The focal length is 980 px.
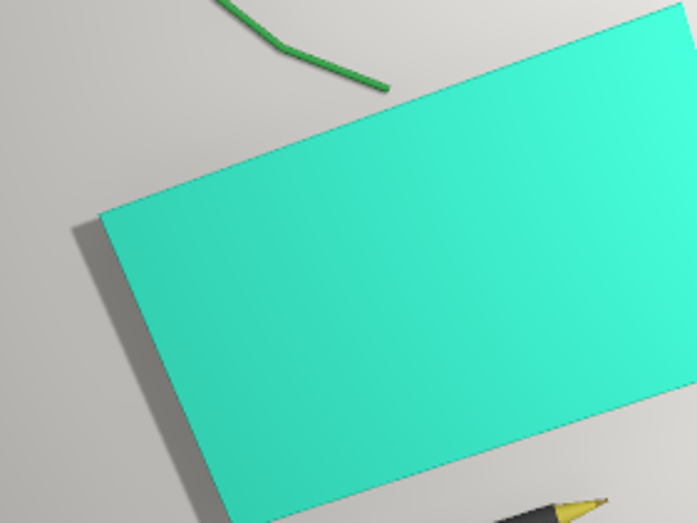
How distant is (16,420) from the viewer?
0.421 metres

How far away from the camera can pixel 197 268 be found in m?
0.377

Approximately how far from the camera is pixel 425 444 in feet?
1.207

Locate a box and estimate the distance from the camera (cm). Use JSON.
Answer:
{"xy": [452, 273], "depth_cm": 35.9}

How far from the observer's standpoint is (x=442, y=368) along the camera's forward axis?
1.192 ft

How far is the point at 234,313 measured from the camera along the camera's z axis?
37.6 centimetres

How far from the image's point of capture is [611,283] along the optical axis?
0.348m

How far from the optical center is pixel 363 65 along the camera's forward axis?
0.378 meters
